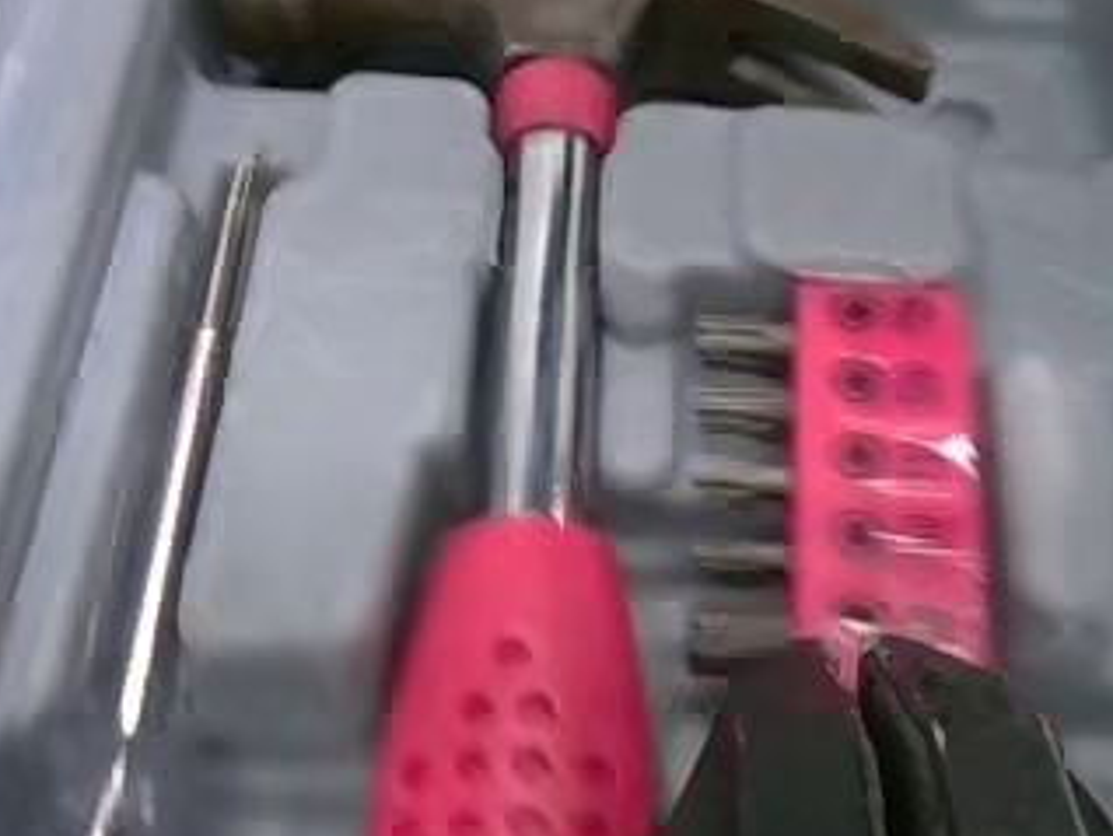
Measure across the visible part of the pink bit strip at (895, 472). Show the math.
True size ≈ 1.7 cm
Edges: (785, 472), (981, 472)
Apparent size = 981 − 785 = 196 px
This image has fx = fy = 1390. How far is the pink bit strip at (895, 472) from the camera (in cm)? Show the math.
Distance from the camera = focal length × true size / apparent size = 1390 × 1.7 / 196 = 12.1 cm
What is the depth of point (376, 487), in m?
0.111
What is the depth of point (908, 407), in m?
0.120
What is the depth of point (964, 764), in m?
0.076
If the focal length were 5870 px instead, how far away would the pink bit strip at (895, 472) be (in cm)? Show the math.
Distance from the camera = focal length × true size / apparent size = 5870 × 1.7 / 196 = 50.9 cm
